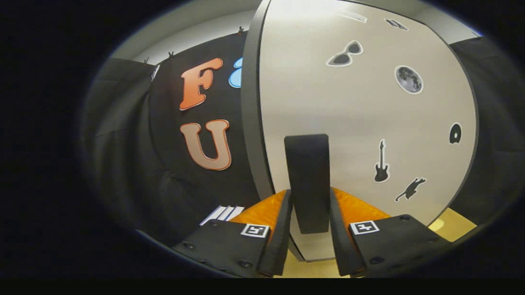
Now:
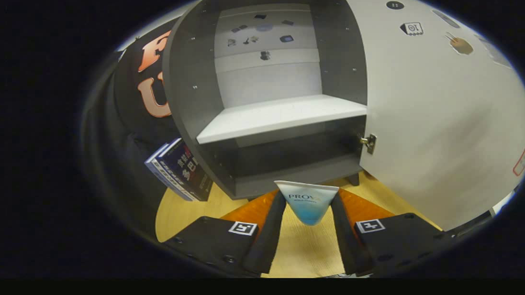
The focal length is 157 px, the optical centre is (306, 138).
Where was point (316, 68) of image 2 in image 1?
hidden
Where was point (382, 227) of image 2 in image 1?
on the gripper
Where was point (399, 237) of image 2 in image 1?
on the gripper
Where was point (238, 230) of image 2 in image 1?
on the gripper
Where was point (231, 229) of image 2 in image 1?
on the gripper
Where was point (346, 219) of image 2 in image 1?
on the gripper
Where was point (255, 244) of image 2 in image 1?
on the gripper
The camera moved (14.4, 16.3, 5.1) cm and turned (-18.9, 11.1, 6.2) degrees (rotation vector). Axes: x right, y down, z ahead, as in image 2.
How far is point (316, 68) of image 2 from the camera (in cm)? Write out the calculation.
In image 1: hidden, so can't triangulate
Depth by eye ~ 58.0 cm
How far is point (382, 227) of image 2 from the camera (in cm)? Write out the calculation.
In image 1: it moves with the camera, so can't triangulate
Depth by eye ~ 6.4 cm
